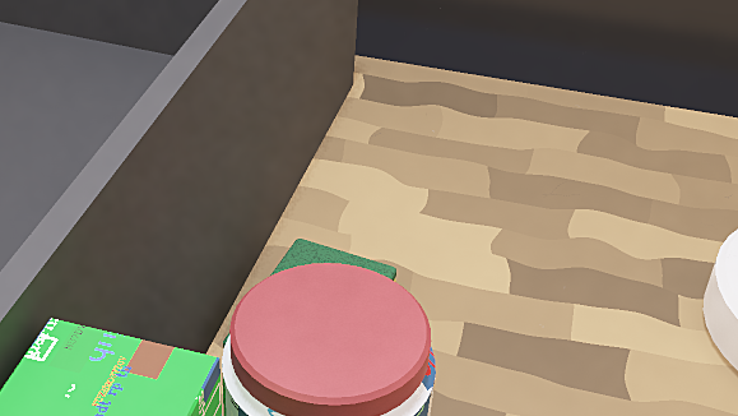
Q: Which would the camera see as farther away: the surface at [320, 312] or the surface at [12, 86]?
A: surface at [12, 86]
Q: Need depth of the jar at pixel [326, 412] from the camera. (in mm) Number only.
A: 432
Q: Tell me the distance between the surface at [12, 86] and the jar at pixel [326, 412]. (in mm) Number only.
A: 439
